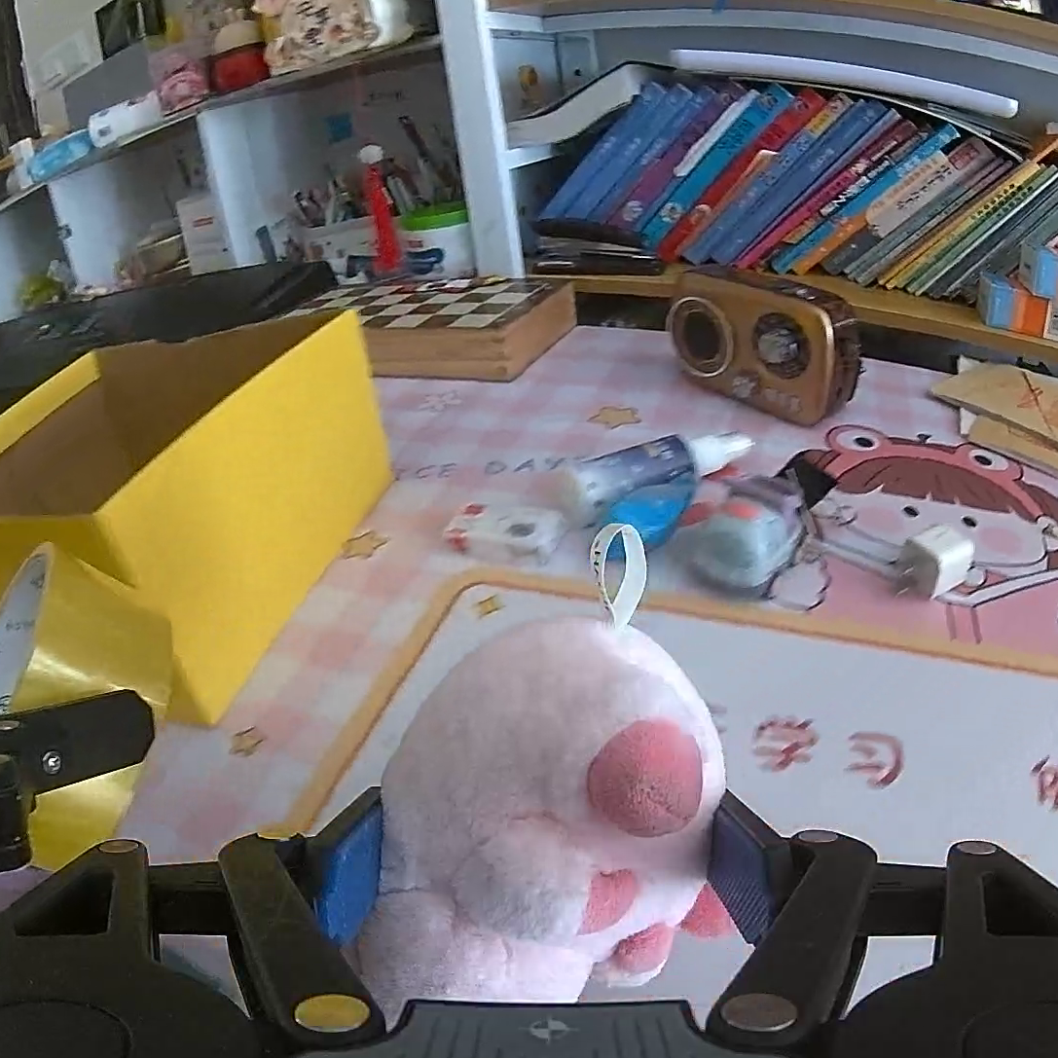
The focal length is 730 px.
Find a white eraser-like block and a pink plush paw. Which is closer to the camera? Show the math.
White eraser-like block: pixel (503, 533), depth ≈ 36.9 cm
Pink plush paw: pixel (551, 790), depth ≈ 11.0 cm
Depths: 11.0 < 36.9
Answer: pink plush paw
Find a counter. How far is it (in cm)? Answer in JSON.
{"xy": [910, 683], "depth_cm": 28.4}
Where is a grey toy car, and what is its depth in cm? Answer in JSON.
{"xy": [752, 544], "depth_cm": 31.4}
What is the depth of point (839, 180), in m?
0.523
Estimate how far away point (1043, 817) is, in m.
0.226
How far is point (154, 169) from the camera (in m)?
0.960
